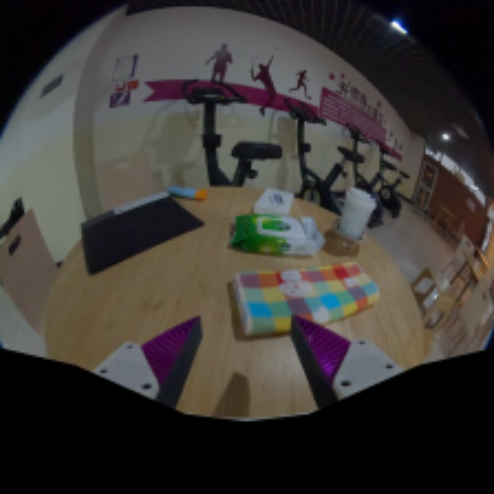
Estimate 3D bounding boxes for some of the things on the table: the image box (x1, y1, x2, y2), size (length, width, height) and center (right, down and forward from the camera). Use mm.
- colorful checkered towel: [234, 262, 379, 335], [287, 118, 26], [124, 87, 329] mm

